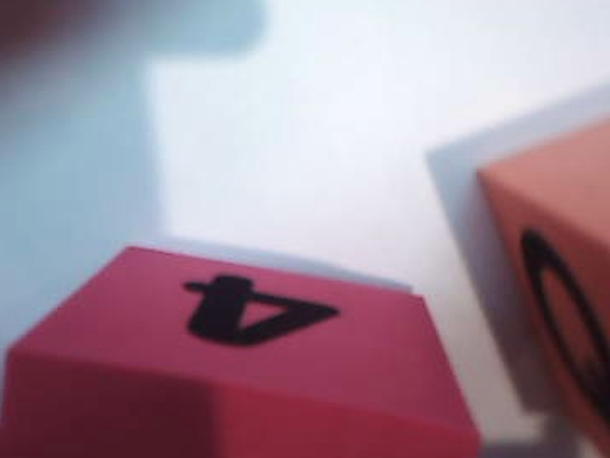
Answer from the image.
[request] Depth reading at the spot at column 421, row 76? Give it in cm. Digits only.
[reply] 12.2
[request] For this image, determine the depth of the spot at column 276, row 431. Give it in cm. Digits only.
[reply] 8.0
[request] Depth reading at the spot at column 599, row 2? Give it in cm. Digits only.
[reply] 12.1
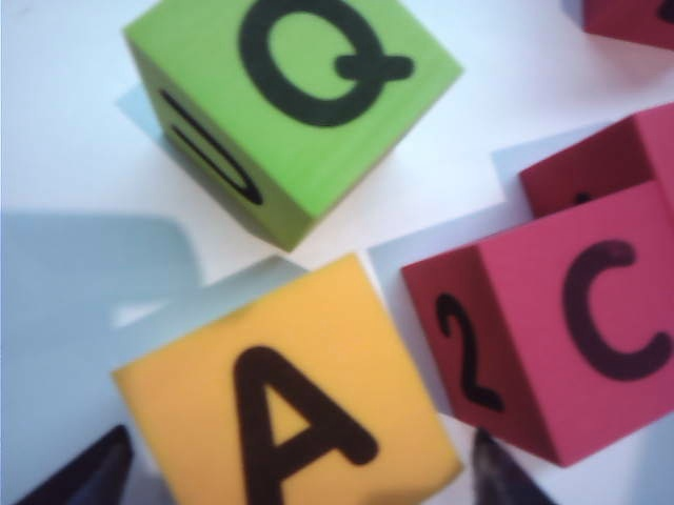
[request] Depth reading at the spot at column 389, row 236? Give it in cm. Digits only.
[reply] 15.0
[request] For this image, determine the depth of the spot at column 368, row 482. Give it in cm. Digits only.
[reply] 8.9
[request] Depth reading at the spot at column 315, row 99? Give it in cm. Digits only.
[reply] 9.7
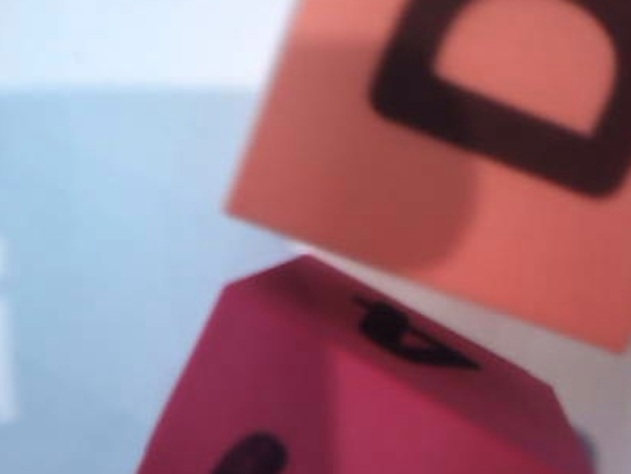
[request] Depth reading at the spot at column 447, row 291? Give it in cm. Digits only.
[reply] 8.2
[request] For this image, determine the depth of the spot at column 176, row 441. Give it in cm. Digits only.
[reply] 8.5
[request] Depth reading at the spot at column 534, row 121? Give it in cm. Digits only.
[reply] 7.9
